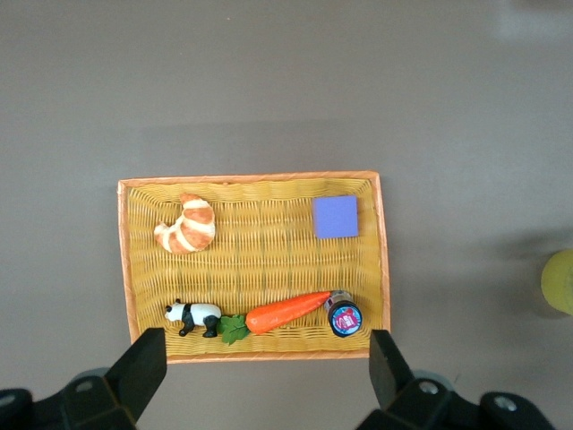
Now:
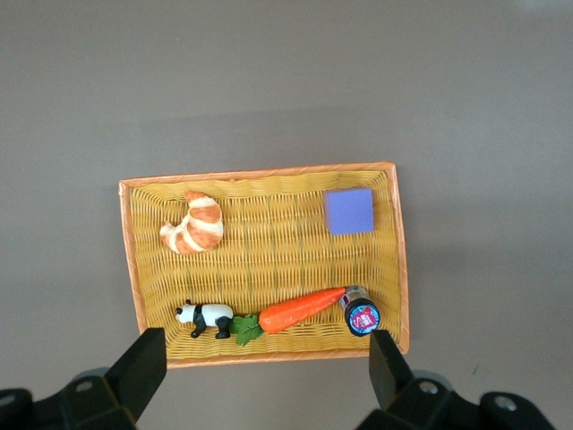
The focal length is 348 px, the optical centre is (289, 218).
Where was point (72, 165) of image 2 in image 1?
[74, 165]
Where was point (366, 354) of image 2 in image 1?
[350, 355]
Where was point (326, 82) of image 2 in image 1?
[317, 97]
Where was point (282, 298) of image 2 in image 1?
[269, 300]
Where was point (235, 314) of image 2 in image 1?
[223, 314]
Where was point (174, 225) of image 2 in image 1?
[168, 225]
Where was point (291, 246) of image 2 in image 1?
[279, 250]
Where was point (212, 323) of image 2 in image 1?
[200, 322]
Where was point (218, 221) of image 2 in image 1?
[211, 223]
